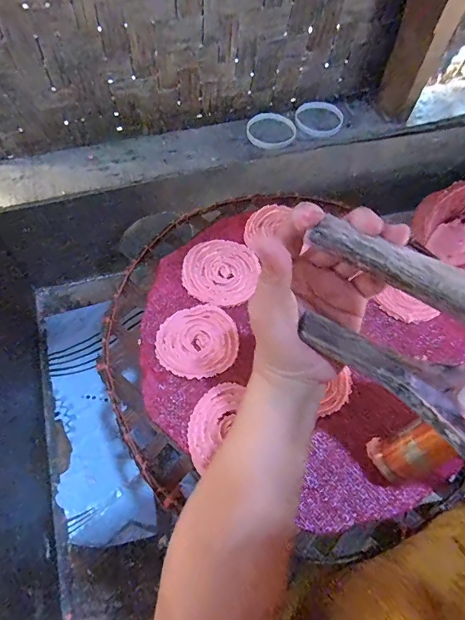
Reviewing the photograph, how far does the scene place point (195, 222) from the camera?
0.456m

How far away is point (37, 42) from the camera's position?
0.502 m

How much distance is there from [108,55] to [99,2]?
0.211 feet

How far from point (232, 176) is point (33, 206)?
31.5cm

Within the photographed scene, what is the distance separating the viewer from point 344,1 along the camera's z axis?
576mm

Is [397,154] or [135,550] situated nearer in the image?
[135,550]

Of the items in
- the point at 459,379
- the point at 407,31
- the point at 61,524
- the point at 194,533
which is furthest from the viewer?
the point at 407,31

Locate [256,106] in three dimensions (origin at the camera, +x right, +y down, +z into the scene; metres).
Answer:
(0.043, -0.367, 0.689)

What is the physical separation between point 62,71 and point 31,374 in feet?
1.447

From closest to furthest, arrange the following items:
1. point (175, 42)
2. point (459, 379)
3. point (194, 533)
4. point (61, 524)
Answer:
point (194, 533) < point (459, 379) < point (61, 524) < point (175, 42)

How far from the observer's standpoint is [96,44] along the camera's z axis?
1.713 ft

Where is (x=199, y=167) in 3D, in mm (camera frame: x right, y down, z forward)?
(-55, -239, 639)

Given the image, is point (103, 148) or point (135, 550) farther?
point (103, 148)

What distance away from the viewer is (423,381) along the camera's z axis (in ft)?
0.831

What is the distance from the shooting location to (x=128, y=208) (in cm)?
63.8

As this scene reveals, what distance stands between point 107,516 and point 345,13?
0.810 metres

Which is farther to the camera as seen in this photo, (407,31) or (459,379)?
(407,31)

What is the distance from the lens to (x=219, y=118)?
0.690m

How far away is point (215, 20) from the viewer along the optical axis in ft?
1.774

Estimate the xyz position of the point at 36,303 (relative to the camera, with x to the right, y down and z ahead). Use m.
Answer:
(-0.314, -0.010, 0.611)

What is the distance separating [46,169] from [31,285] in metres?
0.195

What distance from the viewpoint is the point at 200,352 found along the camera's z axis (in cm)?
37.4

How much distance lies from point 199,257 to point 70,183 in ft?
1.094
